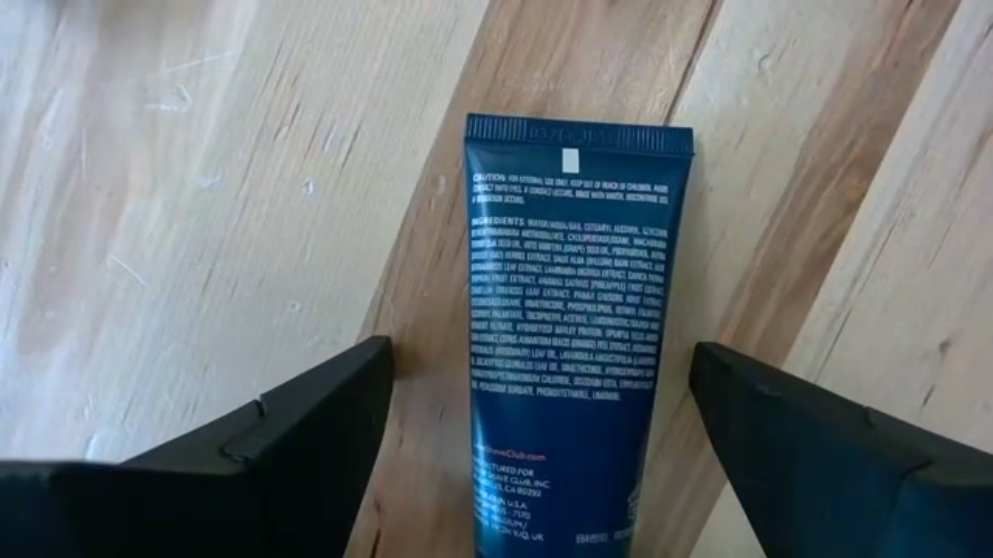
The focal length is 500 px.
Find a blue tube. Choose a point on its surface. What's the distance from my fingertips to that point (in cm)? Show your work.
Where the fingertips would meet: at (546, 370), depth: about 11.0 cm
Blue tube: at (574, 183), depth: about 9.5 cm
Ahead = object depth - fingertip depth = 9.5 - 11.0 = -1.5 cm
Right of the fingertips: about 0.4 cm
Down from the fingertips: about -3.8 cm
Straight-line distance = sqrt(ahead^2 + right^2 + down^2) = sqrt((-1.5)^2 + 0.4^2 + (-3.8)^2) = 4.1 cm
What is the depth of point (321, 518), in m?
0.07
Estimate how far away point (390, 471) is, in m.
0.11
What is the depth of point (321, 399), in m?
0.08
